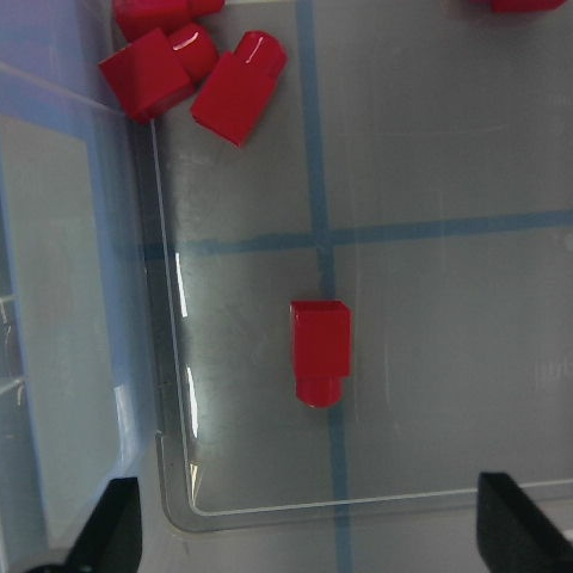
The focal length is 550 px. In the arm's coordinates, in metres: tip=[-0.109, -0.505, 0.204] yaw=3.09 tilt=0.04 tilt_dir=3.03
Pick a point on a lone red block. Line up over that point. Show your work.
Lone red block: pixel (321, 349)
Spot straight below the gripper: (272, 349)
Gap right in the picture ~ 0.025 m
Gap up in the picture ~ 0.008 m
Picture right, in the arm's axes = (cos(yaw), sin(yaw)) = (cos(3.09), sin(3.09)) = (-0.999, 0.052)
Picture up, in the arm's axes = (-sin(yaw), cos(yaw)) = (-0.052, -0.999)
Move = gap right * picture right + gap up * picture up = 0.025 * (-0.999, 0.052) + 0.008 * (-0.052, -0.999) = (-0.025, -0.007) m
Goal = tip + move = (-0.109, -0.505) + (-0.025, -0.007) = (-0.134, -0.512) m
Distance to move = sqrt((-0.025)**2 + (-0.007)**2) = 0.026 m
Lined up before moving (within 0.02 m)? 0.026 >= 0.02, so no
